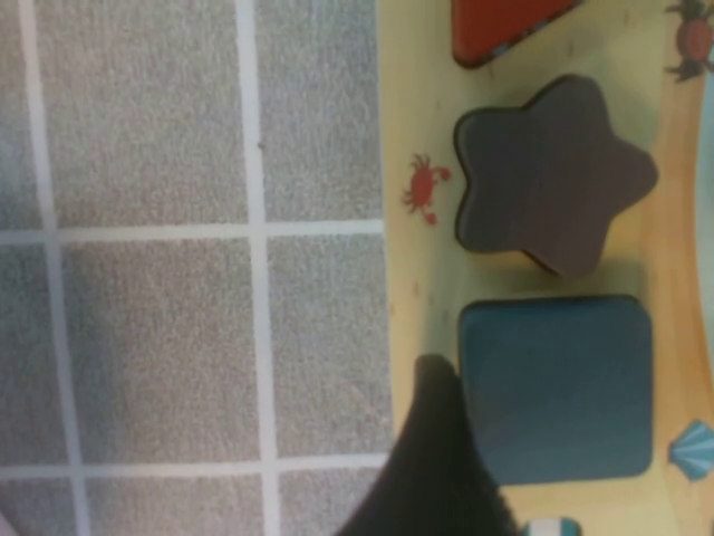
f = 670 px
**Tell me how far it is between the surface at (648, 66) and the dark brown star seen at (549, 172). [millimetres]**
27 mm

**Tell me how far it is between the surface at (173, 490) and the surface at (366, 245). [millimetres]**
64 mm

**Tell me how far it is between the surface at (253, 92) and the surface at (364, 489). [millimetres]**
82 mm

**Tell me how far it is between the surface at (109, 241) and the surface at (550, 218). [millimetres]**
83 mm

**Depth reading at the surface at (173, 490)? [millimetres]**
139 mm

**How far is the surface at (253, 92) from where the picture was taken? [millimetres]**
127 mm

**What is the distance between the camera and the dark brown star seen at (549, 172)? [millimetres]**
121 mm

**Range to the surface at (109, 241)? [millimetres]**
131 mm

